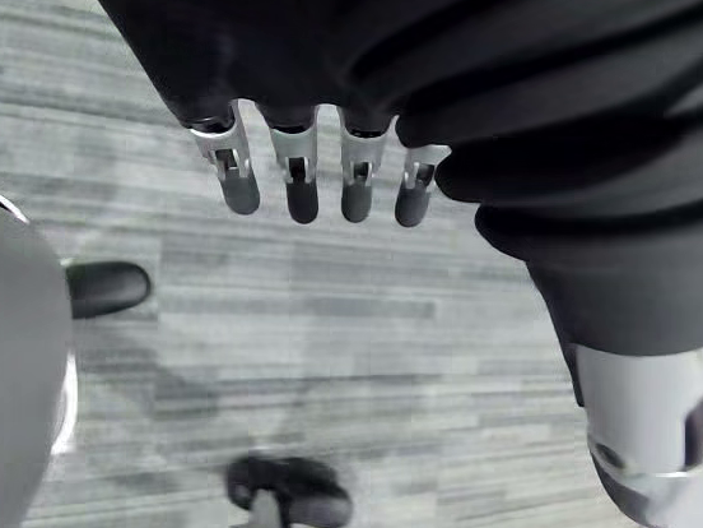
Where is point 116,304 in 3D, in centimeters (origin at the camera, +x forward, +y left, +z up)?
(49.3, 30.7, -5.3)

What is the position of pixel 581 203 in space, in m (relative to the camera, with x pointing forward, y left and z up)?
(0.064, -0.037, 0.010)

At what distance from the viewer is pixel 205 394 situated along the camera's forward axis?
21.84 inches

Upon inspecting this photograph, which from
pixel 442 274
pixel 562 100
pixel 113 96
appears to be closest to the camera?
pixel 562 100

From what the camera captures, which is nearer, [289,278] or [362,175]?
[362,175]

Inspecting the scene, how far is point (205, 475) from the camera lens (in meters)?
0.55

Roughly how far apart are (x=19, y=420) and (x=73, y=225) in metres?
0.46

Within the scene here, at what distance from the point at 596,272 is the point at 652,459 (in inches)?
2.16

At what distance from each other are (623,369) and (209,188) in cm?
56.0

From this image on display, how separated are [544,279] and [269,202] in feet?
1.76

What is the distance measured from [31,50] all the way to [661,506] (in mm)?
719

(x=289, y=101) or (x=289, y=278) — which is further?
(x=289, y=278)

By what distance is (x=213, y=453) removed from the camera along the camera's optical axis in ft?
1.82

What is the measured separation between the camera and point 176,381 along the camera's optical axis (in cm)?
54.2

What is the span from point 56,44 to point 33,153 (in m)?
0.15

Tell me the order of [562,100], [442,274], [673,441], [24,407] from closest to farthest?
[562,100]
[673,441]
[24,407]
[442,274]

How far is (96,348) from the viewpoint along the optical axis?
51.1cm

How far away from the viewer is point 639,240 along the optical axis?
6.5cm

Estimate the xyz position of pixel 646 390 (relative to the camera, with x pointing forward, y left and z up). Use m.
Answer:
(0.084, -0.064, -0.028)

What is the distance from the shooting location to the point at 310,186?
0.532 ft

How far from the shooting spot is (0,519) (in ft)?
0.43

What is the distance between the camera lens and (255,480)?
0.57m

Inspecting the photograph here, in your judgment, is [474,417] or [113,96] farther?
[474,417]
